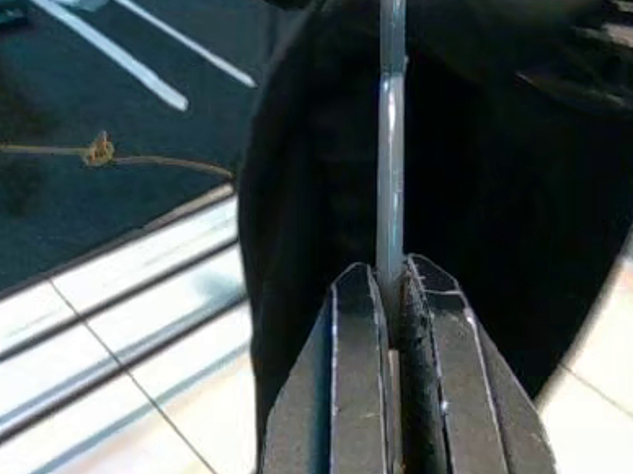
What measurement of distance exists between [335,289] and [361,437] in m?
0.026

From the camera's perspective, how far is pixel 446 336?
0.262ft

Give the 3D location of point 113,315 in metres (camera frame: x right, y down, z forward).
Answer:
(-0.335, 0.127, 1.108)

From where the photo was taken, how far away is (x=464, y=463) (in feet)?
0.217

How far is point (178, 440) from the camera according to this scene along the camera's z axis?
0.982 m

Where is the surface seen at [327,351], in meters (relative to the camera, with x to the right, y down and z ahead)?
(0.001, 0.014, 0.081)

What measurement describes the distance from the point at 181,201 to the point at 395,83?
4.027ft

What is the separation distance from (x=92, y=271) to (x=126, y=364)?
0.201 metres

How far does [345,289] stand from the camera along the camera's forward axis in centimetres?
9.1

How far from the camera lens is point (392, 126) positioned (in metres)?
0.114

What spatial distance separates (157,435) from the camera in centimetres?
98.3

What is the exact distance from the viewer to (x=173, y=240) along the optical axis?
1.239m

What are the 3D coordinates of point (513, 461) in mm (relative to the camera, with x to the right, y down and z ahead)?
(20, 23, 68)

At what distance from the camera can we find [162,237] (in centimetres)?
124.2

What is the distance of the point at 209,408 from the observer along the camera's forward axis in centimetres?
102.6

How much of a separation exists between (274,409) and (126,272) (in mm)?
1138
